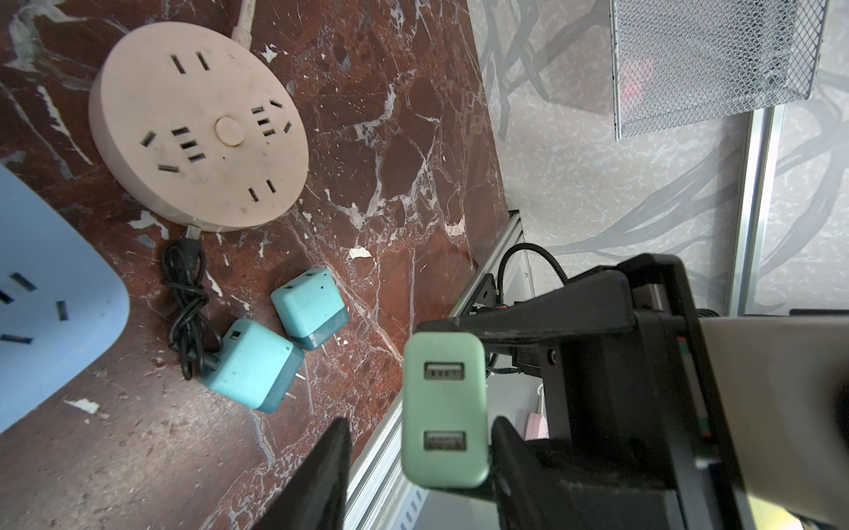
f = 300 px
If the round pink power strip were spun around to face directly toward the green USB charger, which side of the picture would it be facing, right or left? right
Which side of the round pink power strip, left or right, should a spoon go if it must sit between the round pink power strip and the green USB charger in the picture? right
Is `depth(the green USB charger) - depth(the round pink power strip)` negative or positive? negative
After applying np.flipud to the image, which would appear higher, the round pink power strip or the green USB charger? the green USB charger
